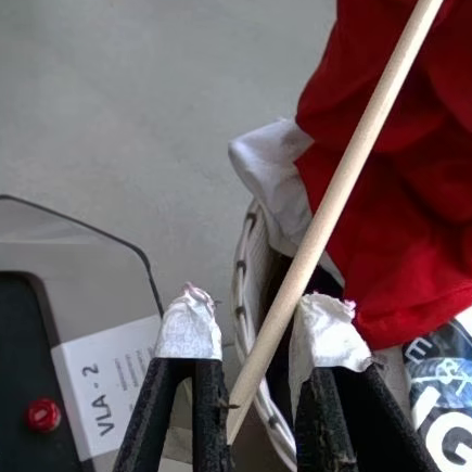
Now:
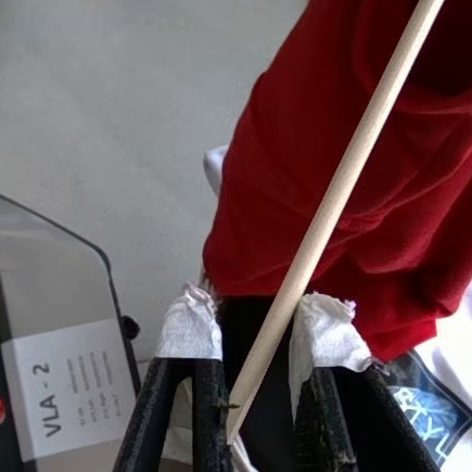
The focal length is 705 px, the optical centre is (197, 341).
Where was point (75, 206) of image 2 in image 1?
[117, 207]
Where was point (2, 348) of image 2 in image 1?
[52, 353]
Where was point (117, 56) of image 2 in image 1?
[146, 55]
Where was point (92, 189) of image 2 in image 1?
[133, 189]
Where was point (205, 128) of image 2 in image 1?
[239, 116]
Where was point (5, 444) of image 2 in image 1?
[63, 445]
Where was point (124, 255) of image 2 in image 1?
[168, 250]
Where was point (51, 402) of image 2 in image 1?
[102, 401]
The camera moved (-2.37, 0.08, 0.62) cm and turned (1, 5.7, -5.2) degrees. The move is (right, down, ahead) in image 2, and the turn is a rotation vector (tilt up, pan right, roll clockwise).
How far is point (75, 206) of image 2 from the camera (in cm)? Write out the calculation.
Match in image 1: (117, 207)
Lens distortion: small
With the camera's turn undone = (117, 207) rotated by (-1, -5.7, 5.2) degrees = (58, 208)
Parallax in x = 58 − 75 = -17 px
Pixels from centre = 58 − 197 = -139 px
Depth = (focal length × move right − pixels from centre × move ahead) / parallax = (705 × (-2.37) − (-139) × 0.62) / (-17) = (-1670.85 − (-86.18)) / (-17) = -1584.67 / (-17) = 93.2 cm
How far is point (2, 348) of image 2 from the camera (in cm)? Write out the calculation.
Match in image 1: (52, 353)
Lens distortion: small
With the camera's turn undone = (52, 353) rotated by (-1, -5.7, 5.2) degrees = (-24, 349)
Parallax in x = -24 − 2 = -26 px
Pixels from centre = -24 − 197 = -221 px
Depth = (focal length × move right − pixels from centre × move ahead) / parallax = (705 × (-2.37) − (-221) × 0.62) / (-26) = (-1670.85 − (-137.02)) / (-26) = -1533.83 / (-26) = 59.0 cm
